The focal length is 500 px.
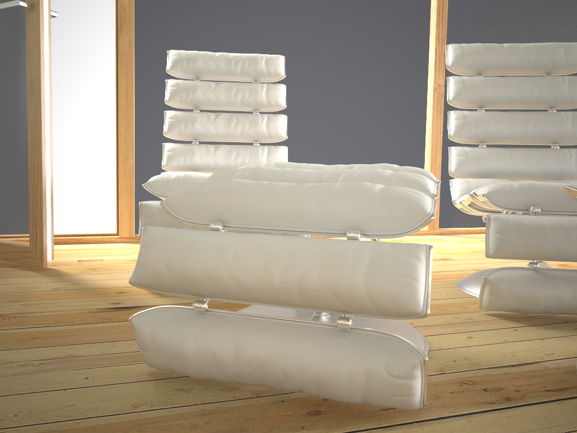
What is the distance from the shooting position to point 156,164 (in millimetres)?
2700

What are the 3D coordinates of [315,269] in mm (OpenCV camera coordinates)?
(45, 115, 842)

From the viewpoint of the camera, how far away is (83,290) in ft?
5.45

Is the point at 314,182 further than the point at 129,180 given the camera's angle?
No

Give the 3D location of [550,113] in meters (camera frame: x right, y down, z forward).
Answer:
(1.04, -0.35, 1.99)

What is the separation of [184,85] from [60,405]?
1682 millimetres

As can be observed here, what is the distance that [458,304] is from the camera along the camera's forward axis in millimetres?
1588

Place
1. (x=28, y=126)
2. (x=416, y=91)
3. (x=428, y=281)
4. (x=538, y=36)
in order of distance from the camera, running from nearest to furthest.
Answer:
(x=428, y=281)
(x=28, y=126)
(x=416, y=91)
(x=538, y=36)

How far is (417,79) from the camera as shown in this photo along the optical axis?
3131 mm

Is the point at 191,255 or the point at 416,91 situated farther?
the point at 416,91

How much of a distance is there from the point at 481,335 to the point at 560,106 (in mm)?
1230

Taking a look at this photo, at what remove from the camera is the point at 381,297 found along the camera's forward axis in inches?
31.9

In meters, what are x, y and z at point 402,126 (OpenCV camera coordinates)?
(0.71, -0.47, 3.12)

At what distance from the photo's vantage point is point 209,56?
2.36m

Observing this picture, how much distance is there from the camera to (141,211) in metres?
1.63

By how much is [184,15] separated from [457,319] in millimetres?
2113

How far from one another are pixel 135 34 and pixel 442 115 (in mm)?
1895

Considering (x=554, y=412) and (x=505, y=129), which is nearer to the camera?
(x=554, y=412)

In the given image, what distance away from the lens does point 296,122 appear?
2.92m

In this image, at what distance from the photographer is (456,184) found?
1949 millimetres

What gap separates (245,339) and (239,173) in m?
0.43

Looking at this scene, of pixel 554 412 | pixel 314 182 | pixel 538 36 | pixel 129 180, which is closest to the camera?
pixel 554 412

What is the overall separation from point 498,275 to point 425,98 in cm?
195
